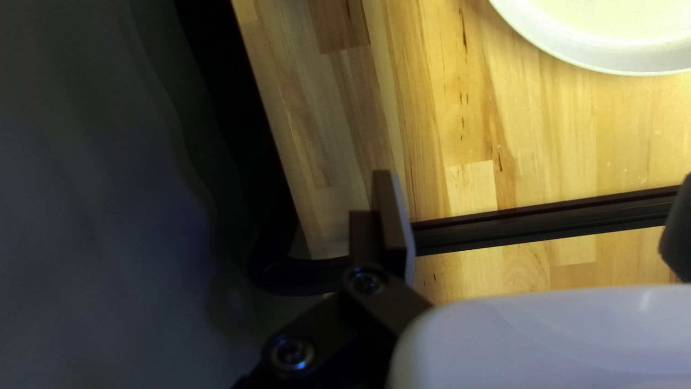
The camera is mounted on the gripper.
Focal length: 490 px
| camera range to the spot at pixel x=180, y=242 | 16 inches |
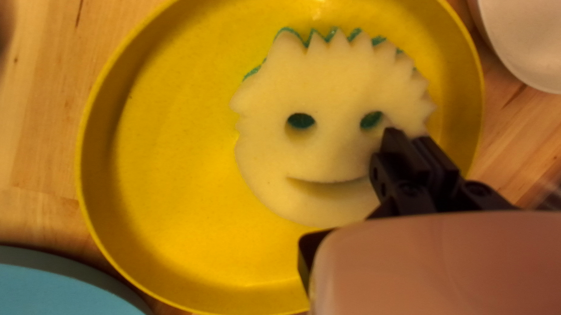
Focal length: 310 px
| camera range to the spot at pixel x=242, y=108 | 6 inches |
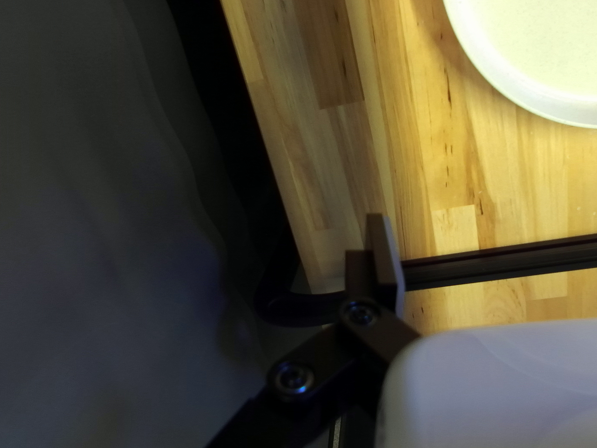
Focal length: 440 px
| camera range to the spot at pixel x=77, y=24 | 13 inches |
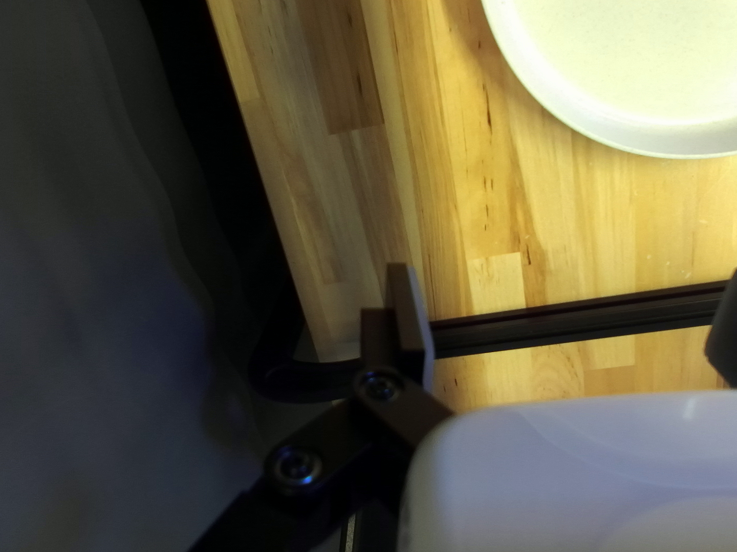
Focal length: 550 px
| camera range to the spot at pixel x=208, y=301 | 18 inches |
